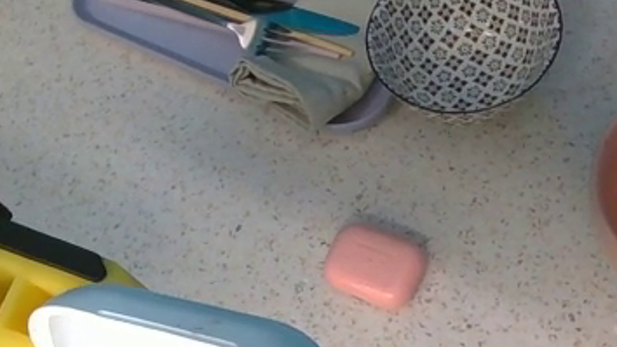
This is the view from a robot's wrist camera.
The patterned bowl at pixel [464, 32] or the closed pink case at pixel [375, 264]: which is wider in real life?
patterned bowl

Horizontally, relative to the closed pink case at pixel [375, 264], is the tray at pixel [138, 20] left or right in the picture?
left

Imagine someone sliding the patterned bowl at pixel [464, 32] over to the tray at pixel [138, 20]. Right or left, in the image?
left

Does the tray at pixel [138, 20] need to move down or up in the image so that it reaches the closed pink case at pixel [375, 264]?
down

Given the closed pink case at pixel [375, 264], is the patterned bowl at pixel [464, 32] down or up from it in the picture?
up

